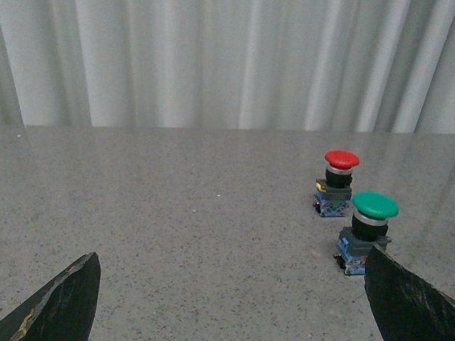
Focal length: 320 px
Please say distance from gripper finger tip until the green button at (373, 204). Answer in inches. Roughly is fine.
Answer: 9
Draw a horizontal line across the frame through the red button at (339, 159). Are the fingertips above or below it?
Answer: below
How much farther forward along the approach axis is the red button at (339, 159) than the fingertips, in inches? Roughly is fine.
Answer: 10
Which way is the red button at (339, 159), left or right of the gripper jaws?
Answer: right
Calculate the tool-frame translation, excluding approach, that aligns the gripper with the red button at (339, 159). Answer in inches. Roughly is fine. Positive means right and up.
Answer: (6, -3)
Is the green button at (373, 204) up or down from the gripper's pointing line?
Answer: down
